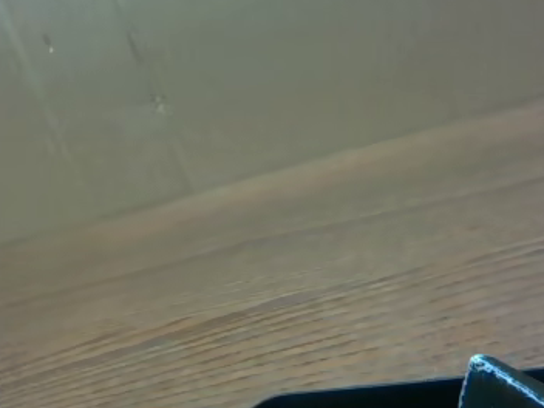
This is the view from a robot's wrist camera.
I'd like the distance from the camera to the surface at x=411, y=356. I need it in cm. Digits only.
32.8
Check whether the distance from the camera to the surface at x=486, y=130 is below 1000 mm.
Yes
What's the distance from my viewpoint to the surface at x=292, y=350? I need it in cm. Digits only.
36.1
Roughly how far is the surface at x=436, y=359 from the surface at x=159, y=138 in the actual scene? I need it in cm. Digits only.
43.2
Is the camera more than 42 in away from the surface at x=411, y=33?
No
